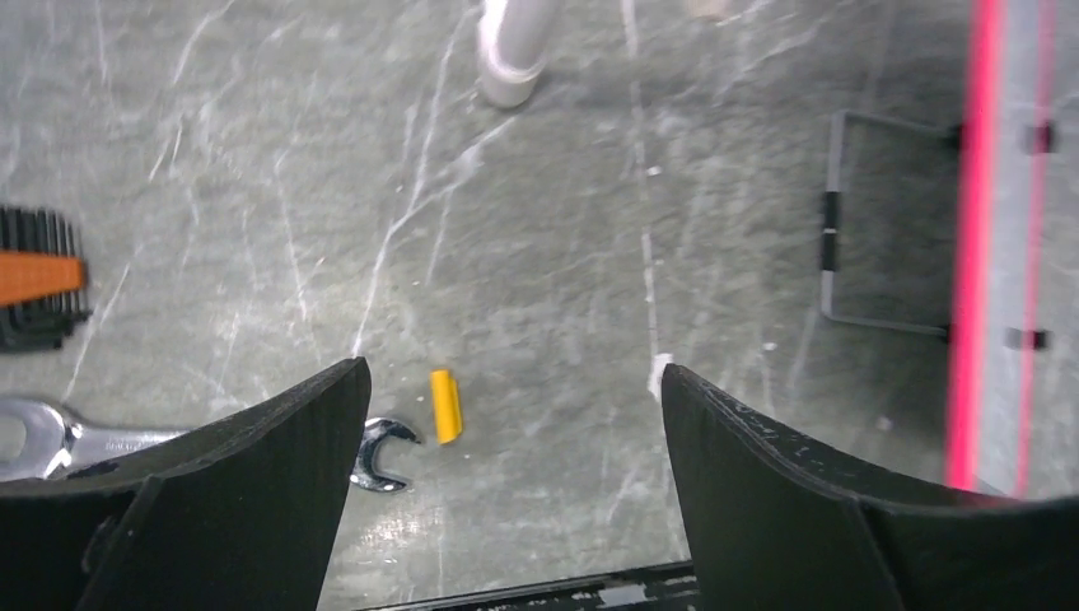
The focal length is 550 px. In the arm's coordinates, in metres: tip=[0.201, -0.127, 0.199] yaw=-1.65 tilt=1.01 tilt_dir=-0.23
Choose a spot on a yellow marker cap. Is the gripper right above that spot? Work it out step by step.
Yellow marker cap: at (443, 385)
Where the gripper would land: (454, 368)
Offset right in the image: about -0.006 m
Offset up in the image: about -0.011 m
Image right, in the arm's axes = (cos(yaw), sin(yaw)) = (cos(-1.65), sin(-1.65)) = (-0.079, -0.997)
Image up, in the arm's axes = (-sin(yaw), cos(yaw)) = (0.997, -0.079)
Move = offset right * image right + offset up * image up = -0.006 * (-0.079, -0.997) + (-0.011) * (0.997, -0.079) = (-0.010, 0.007) m
New position = tip + move = (0.201, -0.127) + (-0.010, 0.007) = (0.191, -0.120) m
Length of the move = sqrt((-0.010)^2 + 0.007^2) = 0.012 m
Lined up (within 0.02 m)? 0.012 < 0.02, so yes
